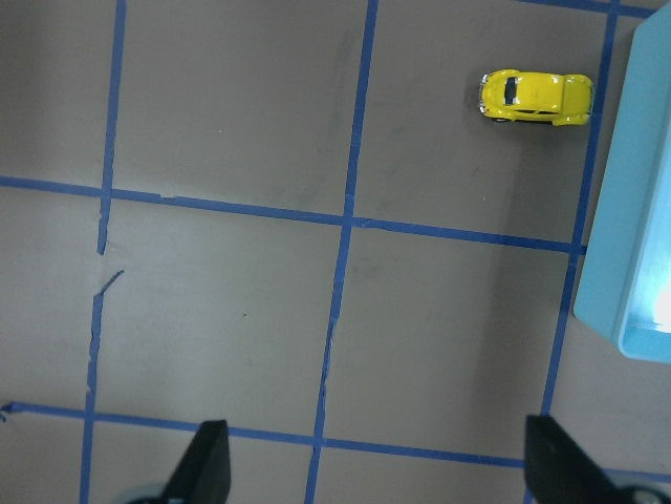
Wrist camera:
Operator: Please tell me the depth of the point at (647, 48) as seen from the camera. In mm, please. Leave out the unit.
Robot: 450
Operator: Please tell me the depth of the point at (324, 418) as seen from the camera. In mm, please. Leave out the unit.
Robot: 524
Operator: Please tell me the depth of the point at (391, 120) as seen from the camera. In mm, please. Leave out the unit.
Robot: 490
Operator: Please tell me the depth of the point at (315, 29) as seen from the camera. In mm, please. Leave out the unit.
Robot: 479
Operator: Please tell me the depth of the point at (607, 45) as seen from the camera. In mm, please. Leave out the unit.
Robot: 484
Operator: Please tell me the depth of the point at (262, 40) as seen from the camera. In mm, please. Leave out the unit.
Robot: 480
